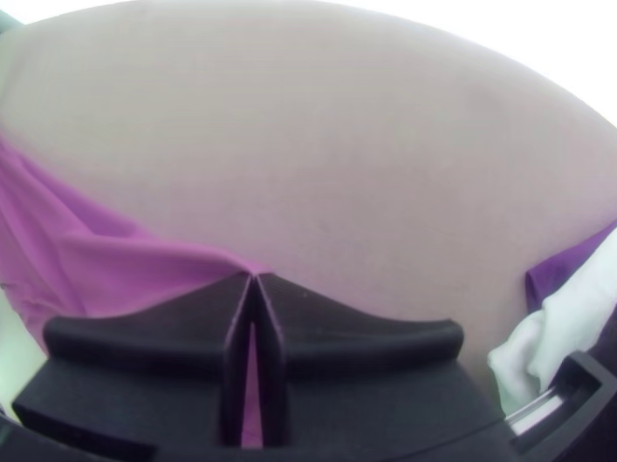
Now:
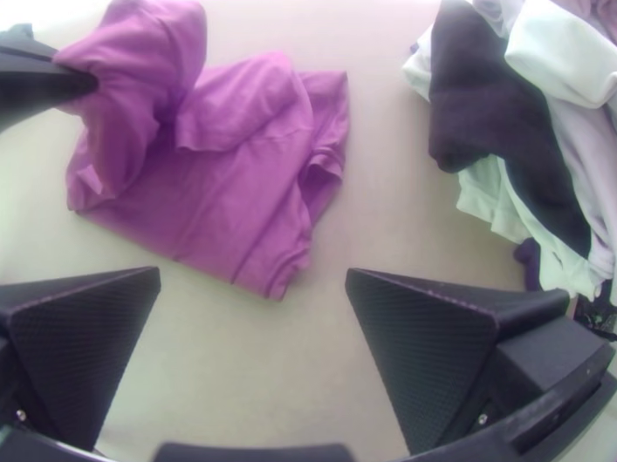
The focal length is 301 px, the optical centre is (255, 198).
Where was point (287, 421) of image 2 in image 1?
out of view
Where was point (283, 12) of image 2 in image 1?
[311, 115]
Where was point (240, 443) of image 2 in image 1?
out of view
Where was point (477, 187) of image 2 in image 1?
out of view
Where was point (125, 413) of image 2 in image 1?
out of view
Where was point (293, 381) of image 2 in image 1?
out of view
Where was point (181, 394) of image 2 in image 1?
out of view
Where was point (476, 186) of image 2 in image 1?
out of view
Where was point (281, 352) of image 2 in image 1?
out of view
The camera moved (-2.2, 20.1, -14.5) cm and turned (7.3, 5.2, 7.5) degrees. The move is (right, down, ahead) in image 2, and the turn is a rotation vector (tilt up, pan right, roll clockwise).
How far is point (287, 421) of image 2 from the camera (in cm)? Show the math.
Same point in image 1: out of view, so can't triangulate
Estimated depth: about 23.9 cm
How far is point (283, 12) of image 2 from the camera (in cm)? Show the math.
Same point in image 1: (311, 115)
Lens distortion: too large to triangulate
Estimated depth: about 31.8 cm
